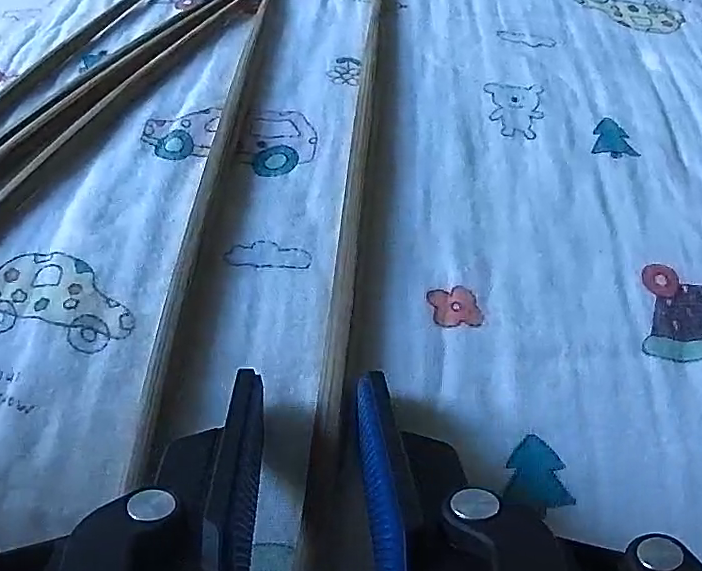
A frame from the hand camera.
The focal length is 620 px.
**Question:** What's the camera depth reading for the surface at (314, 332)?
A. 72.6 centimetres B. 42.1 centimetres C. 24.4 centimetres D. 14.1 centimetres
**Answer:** D. 14.1 centimetres

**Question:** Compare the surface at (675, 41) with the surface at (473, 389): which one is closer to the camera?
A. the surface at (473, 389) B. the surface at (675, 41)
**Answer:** A. the surface at (473, 389)

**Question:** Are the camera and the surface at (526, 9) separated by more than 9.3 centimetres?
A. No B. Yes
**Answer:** B. Yes

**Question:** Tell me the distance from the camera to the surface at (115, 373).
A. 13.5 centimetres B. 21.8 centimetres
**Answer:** A. 13.5 centimetres

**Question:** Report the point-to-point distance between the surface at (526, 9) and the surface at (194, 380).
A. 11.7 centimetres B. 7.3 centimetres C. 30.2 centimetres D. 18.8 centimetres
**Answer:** D. 18.8 centimetres

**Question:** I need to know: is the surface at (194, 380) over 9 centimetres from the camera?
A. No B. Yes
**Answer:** B. Yes

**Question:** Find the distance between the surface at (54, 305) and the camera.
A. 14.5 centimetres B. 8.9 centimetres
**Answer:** A. 14.5 centimetres

